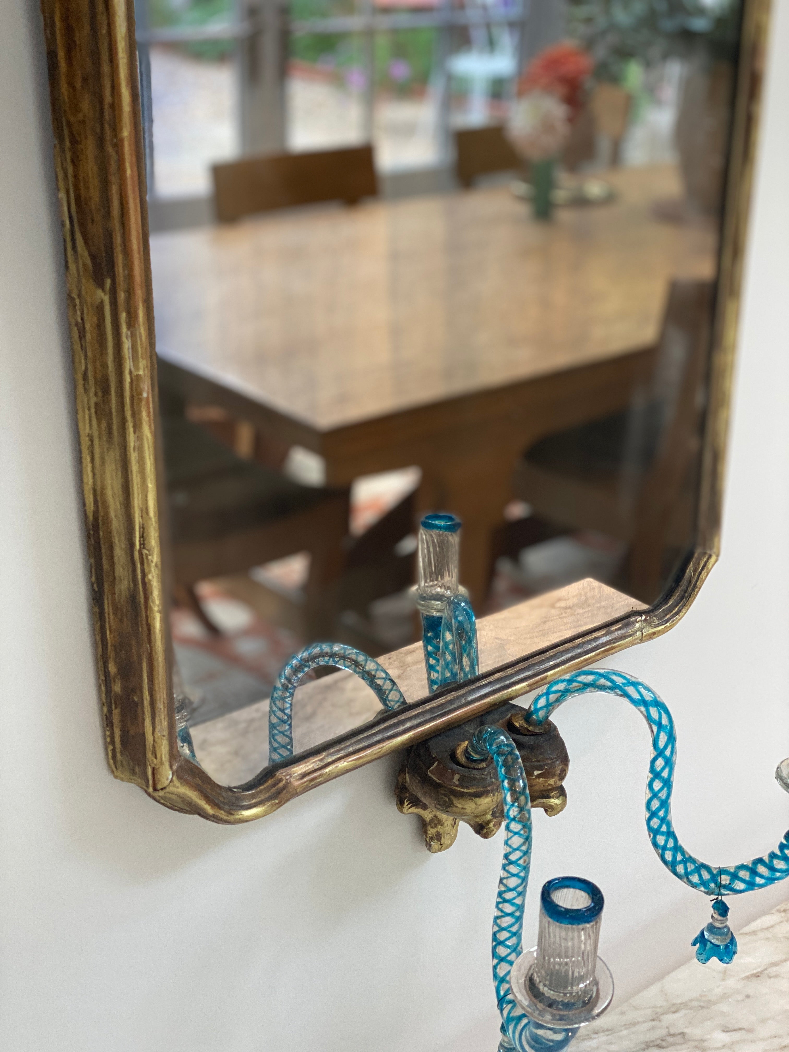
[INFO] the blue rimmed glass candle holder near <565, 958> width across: 4.2 cm.
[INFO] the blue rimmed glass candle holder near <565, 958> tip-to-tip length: 7.6 cm.
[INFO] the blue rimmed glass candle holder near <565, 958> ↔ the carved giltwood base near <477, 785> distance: 9.7 cm.
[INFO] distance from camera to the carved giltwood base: 88.4 cm.
